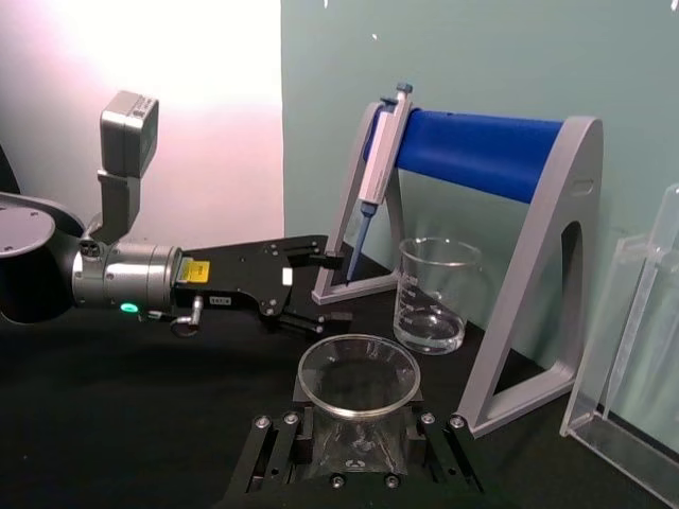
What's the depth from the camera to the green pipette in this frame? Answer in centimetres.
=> I don't see any green pipette in this image.
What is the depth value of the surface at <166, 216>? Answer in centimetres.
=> Somewhere near 101.8 cm.
